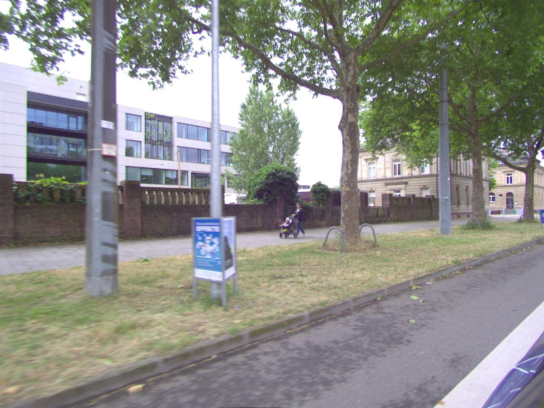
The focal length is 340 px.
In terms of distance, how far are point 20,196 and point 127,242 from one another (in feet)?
13.6

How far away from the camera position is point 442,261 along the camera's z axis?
826 cm

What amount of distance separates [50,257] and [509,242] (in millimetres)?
14714

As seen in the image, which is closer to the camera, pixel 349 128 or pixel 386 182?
pixel 349 128

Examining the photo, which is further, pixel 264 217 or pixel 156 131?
pixel 156 131

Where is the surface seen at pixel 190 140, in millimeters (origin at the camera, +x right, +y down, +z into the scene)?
(-13525, -10204, 55368)

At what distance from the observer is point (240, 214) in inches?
747

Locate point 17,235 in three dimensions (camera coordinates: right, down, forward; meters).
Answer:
(-9.23, 1.09, 11.72)

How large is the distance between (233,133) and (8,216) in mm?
28001

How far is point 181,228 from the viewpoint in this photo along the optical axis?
1642 centimetres

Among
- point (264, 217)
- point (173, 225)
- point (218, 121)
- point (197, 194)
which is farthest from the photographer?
point (264, 217)

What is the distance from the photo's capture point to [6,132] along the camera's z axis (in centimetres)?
3809

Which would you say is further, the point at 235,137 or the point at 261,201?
the point at 235,137

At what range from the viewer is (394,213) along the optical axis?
1225 inches

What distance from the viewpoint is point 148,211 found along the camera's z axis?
49.9ft

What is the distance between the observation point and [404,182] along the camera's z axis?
44955 mm

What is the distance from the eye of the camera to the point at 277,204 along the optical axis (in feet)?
68.7

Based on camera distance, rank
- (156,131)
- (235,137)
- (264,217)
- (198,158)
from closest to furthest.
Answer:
1. (264,217)
2. (235,137)
3. (156,131)
4. (198,158)

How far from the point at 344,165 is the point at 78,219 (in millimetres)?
10524

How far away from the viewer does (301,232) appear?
18.5 meters

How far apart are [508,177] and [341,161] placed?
257ft

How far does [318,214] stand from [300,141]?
17.0 m

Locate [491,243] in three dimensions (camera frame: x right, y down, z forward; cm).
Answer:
(763, 131, 1224)
